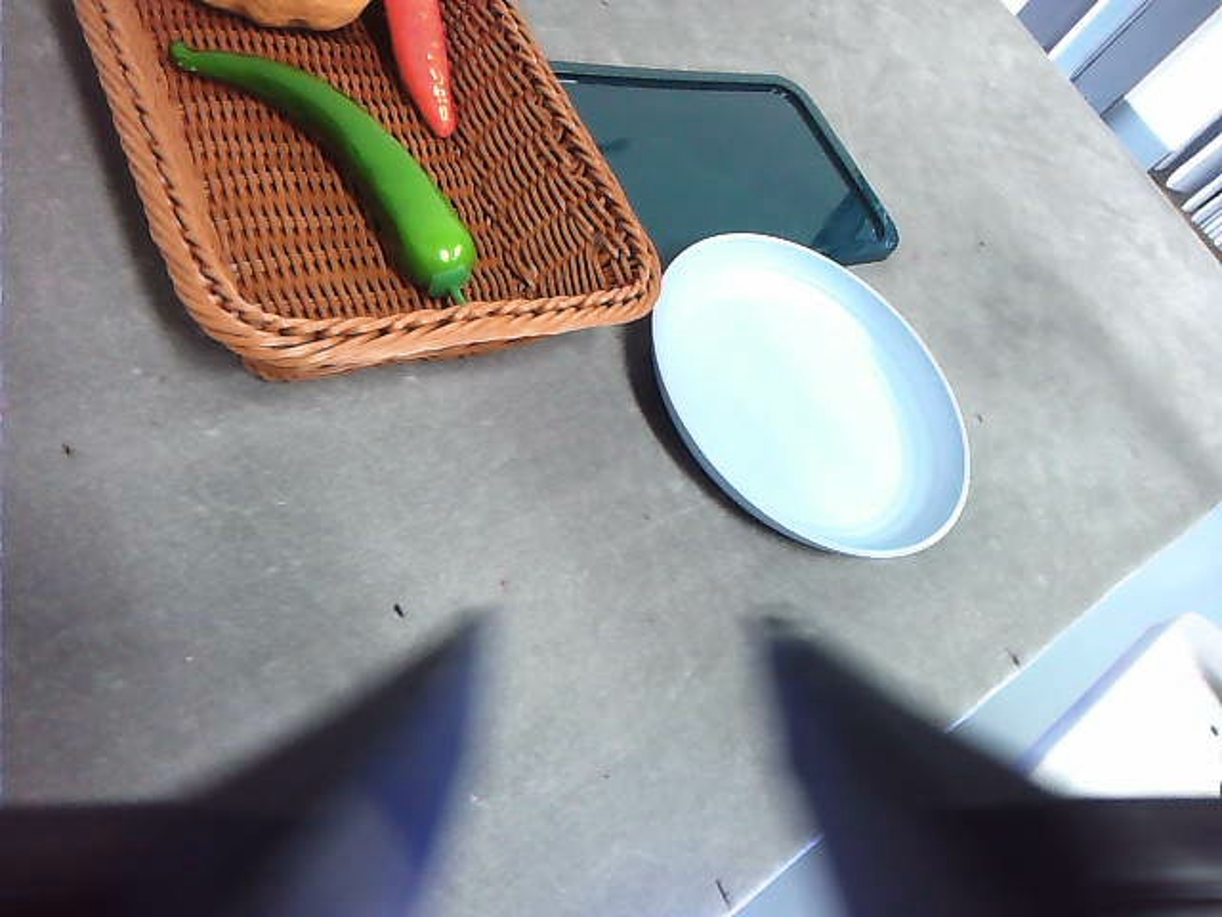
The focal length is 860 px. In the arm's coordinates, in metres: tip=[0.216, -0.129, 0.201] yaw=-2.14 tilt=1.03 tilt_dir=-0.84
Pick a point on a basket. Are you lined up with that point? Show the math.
Basket: at (231, 316)
Spot straight below the gripper: (379, 867)
Gap right in the image ≈ -0.083 m
Gap up in the image ≈ 0.143 m
Image right, in the arm's axes = (cos(yaw), sin(yaw)) = (cos(-2.14), sin(-2.14)) = (-0.539, -0.842)
Image up, in the arm's axes = (-sin(yaw), cos(yaw)) = (0.842, -0.539)
Move = gap right × image right + gap up × image up = -0.083 × (-0.539, -0.842) + 0.143 × (0.842, -0.539) = (0.165, -0.007) m
Goal = tip + move = (0.216, -0.129) + (0.165, -0.007) = (0.381, -0.136) m
Length of the move = √(0.165² + (-0.007)²) = 0.165 m
Lined up (within 0.02 m)? 0.165 ≥ 0.02, so no
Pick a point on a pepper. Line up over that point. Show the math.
Pepper: at (346, 144)
Spot straight below the gripper: (379, 867)
Gap right in the image ≈ -0.067 m
Gap up in the image ≈ 0.272 m
Image right, in the arm's axes = (cos(yaw), sin(yaw)) = (cos(-2.14), sin(-2.14)) = (-0.539, -0.842)
Image up, in the arm's axes = (-sin(yaw), cos(yaw)) = (0.842, -0.539)
Move = gap right × image right + gap up × image up = -0.067 × (-0.539, -0.842) + 0.272 × (0.842, -0.539) = (0.265, -0.090) m
Goal = tip + move = (0.216, -0.129) + (0.265, -0.090) = (0.481, -0.219) m
Length of the move = √(0.265² + (-0.090)²) = 0.280 m
Already lined up (within 0.02 m)? 0.280 ≥ 0.02, so no
